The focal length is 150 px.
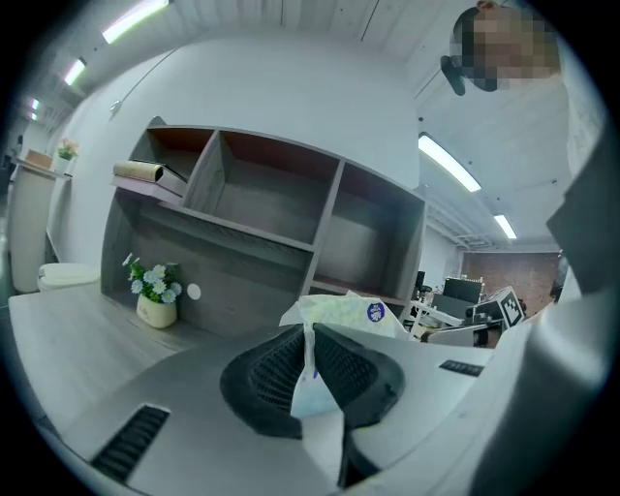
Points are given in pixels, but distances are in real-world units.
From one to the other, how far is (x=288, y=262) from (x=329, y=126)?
51.2 centimetres

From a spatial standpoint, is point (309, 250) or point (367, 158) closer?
point (309, 250)

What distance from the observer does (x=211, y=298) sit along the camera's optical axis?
1.232 feet

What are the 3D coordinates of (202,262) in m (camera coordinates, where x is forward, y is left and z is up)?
(0.375, 0.318, -0.042)

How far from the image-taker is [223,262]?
382 mm

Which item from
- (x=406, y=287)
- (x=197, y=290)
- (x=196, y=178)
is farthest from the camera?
(x=197, y=290)

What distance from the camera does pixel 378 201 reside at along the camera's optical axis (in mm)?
427

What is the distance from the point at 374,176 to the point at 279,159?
250mm

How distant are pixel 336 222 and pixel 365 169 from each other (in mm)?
172

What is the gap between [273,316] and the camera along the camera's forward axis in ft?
1.300

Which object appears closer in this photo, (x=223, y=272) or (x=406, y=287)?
(x=406, y=287)

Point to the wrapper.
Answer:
(339, 313)

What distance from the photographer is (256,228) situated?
15.66 inches

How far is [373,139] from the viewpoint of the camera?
0.463m

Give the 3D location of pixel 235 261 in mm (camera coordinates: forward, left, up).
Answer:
(386, 212, -37)

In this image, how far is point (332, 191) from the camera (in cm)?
29.1

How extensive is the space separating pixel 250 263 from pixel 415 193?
1.591 ft

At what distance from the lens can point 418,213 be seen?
343 millimetres
